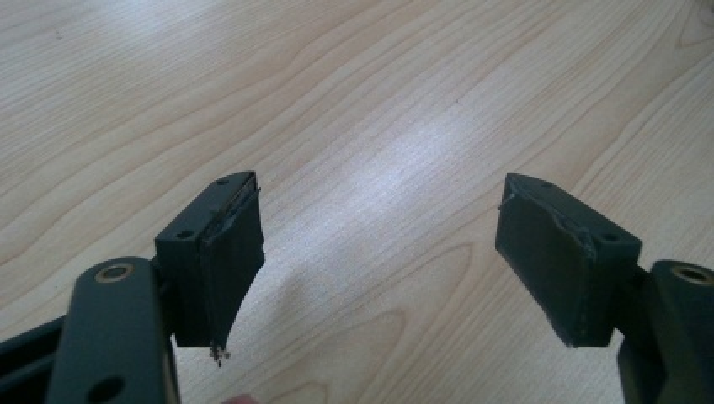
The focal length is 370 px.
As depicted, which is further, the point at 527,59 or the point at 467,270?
the point at 527,59

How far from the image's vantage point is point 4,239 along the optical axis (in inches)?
5.50

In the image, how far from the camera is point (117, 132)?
162mm

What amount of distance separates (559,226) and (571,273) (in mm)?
10

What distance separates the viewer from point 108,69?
0.575 ft

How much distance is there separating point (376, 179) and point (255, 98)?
0.070 meters

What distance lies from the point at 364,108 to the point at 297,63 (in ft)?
0.141

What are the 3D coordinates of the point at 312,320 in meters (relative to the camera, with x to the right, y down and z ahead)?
(-0.017, 0.044, 0.135)

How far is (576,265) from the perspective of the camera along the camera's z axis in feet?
0.247

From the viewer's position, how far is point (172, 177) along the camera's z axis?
0.154 metres

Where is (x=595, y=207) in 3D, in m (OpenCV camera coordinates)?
(0.105, 0.002, 0.160)

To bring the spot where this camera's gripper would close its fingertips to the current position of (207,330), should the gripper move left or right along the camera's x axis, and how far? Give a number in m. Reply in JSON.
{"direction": "left", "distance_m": 0.036}

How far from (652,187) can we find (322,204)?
0.493 ft

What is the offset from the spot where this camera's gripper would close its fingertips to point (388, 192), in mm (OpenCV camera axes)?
(9, 1, 49)

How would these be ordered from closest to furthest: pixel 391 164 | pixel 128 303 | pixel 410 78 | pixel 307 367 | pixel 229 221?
pixel 128 303, pixel 229 221, pixel 307 367, pixel 391 164, pixel 410 78

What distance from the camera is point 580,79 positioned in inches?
7.47

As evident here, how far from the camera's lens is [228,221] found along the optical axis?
3.37 inches

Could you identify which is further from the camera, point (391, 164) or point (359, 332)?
point (391, 164)

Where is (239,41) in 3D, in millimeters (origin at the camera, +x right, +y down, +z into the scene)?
(-60, -83, 187)

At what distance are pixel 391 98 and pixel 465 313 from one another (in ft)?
0.340

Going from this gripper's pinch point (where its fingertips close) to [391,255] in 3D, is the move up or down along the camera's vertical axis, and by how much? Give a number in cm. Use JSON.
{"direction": "down", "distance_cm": 2.6}

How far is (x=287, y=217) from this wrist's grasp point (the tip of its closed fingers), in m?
0.055

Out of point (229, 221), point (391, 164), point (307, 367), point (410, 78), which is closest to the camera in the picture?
point (229, 221)

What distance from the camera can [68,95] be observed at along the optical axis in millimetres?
168

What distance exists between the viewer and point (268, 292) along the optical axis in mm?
138

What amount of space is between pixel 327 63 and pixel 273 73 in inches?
1.08

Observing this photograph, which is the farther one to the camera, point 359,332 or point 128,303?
point 359,332
